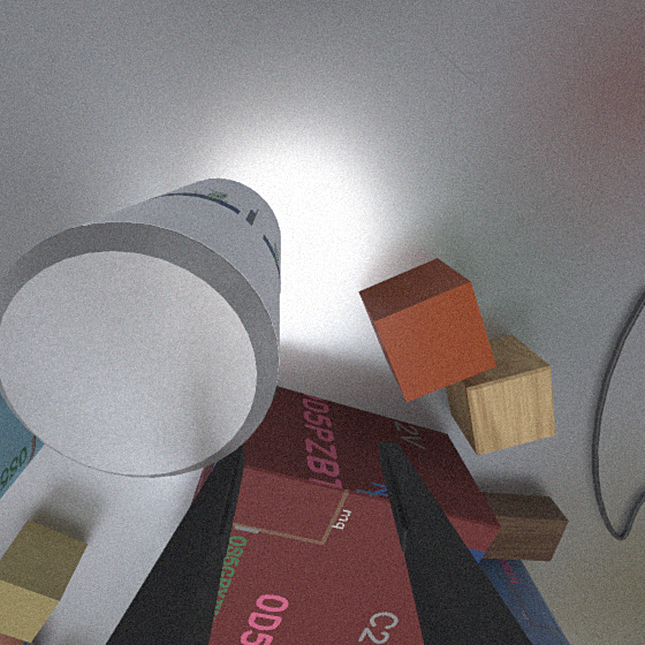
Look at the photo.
Operator: Tell me whether the can at x=148, y=332 is above or below the gripper axis in the wrist view, and how far.
A) up 4.0 cm
B) down 4.0 cm
Robot: A)
Operator: Tell me whether the box at x=332, y=528 is above or below the gripper axis in the wrist view, and how far.
A) up 7.3 cm
B) down 7.3 cm
Robot: B)
Operator: Tell me whether the block at x=429, y=327 is above or below the gripper axis in the wrist view, and how far.
Robot: up 0.4 cm
Operator: Tell me whether the spot at x=162, y=45 is above or below the gripper axis in the wrist view, and how far.
A) up 11.2 cm
B) down 11.2 cm
Robot: A)
Operator: Tell me whether the block at x=35, y=578 is above or below the gripper axis in the wrist view, and how far.
A) up 13.4 cm
B) down 13.4 cm
Robot: B)
Operator: Tell me whether the block at x=525, y=526 is above or below the gripper axis in the wrist view, and how far.
A) up 13.1 cm
B) down 13.1 cm
Robot: B)
Operator: how far up or down should you move the gripper, in its own frame, to line up on the spot at x=448, y=180?
A) down 6.1 cm
B) up 6.1 cm
Robot: B)
Operator: Suppose you drive the end effector forward by 6 cm. Would you still come up short of the block at x=429, y=327?
A) Yes
B) No
Robot: A)
